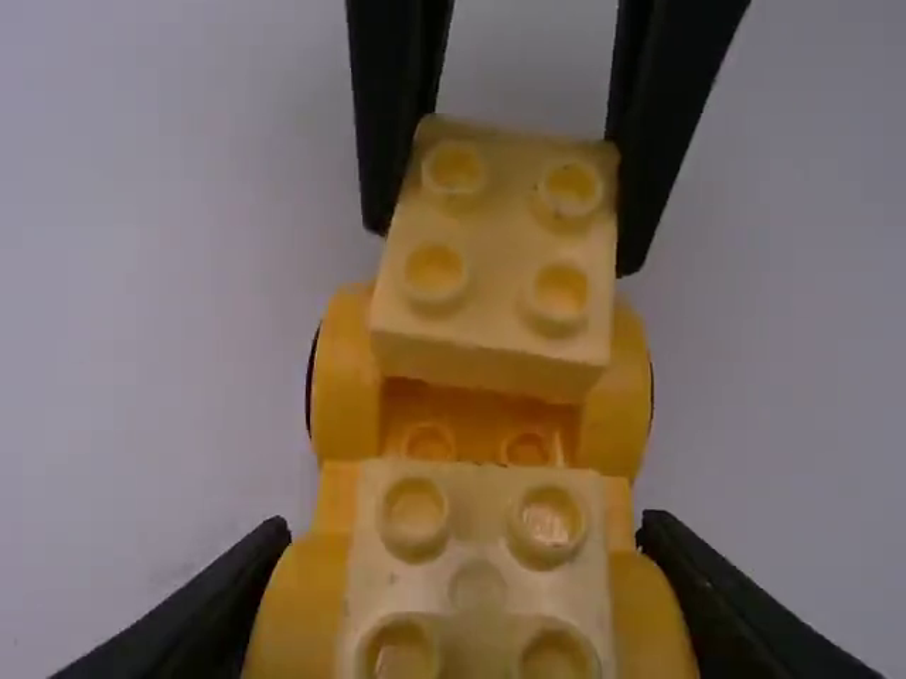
Question: How far is the yellow block @ [496, 212] from where the fingertips are? Use a full sentence.
Answer: The straight-line distance between the gripper tips and the yellow block @ [496, 212] is 5.6 cm.

